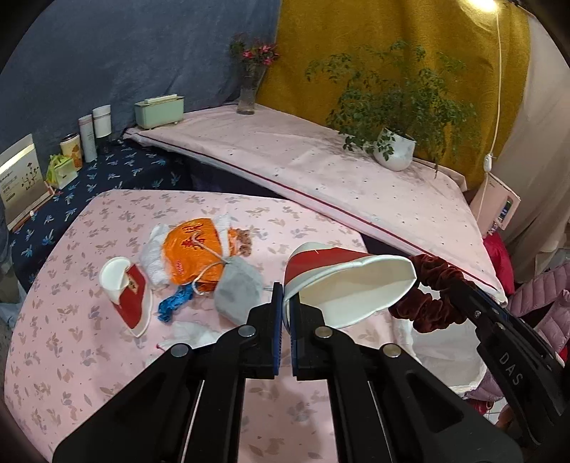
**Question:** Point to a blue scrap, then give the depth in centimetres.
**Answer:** 175,306, 25 centimeters

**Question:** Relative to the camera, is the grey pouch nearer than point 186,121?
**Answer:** yes

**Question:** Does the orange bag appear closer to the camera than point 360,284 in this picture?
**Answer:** no

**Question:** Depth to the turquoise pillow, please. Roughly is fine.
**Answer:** The camera can't see the turquoise pillow from here.

